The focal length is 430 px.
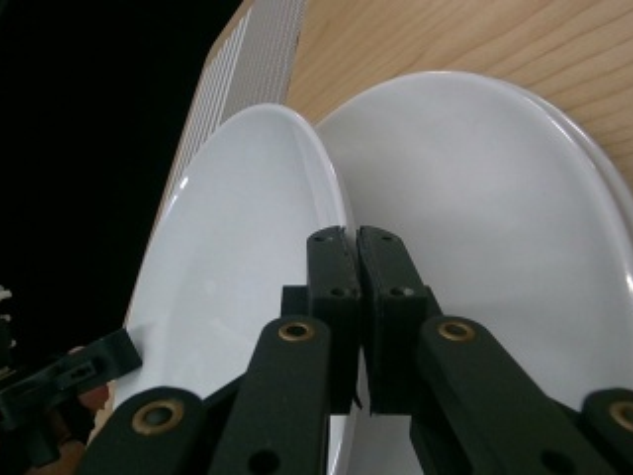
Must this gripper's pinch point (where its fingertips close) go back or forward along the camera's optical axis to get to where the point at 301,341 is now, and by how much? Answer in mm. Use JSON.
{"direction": "back", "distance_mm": 45}

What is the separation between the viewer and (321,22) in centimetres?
30.6

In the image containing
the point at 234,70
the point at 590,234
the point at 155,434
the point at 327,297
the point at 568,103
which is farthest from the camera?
the point at 234,70

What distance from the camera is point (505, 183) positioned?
4.98 inches

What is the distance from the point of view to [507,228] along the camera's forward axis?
0.353 ft

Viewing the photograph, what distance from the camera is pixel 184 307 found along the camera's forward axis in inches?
9.27

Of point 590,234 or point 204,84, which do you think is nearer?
point 590,234

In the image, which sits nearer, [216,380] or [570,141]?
[570,141]

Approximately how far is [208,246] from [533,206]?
0.17 metres

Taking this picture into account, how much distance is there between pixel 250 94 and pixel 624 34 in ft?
1.06

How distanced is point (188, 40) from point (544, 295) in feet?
4.00

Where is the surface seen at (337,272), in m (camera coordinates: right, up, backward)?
(0.004, -0.007, -0.084)

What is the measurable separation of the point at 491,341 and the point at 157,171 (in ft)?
3.77

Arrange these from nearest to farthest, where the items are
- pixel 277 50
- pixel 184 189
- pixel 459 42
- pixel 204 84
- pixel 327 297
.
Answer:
pixel 327 297, pixel 459 42, pixel 184 189, pixel 277 50, pixel 204 84

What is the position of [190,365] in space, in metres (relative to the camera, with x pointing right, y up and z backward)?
(-0.063, -0.064, -0.216)

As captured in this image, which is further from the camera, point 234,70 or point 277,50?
point 234,70

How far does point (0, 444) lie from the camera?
228 millimetres

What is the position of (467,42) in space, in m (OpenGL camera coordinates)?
(0.059, 0.076, -0.167)

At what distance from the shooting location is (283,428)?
51 millimetres

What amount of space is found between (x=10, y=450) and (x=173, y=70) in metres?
1.06

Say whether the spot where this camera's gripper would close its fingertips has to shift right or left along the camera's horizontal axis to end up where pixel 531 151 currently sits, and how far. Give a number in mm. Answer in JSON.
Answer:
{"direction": "right", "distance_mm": 52}

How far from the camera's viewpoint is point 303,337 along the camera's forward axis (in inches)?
2.70

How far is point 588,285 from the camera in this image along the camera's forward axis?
0.321 ft

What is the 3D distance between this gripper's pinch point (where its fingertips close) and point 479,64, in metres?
0.10

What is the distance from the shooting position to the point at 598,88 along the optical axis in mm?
116

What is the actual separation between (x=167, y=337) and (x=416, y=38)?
0.20 m

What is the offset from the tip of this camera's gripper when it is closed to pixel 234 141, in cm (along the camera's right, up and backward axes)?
(-4.7, 5.2, -9.1)
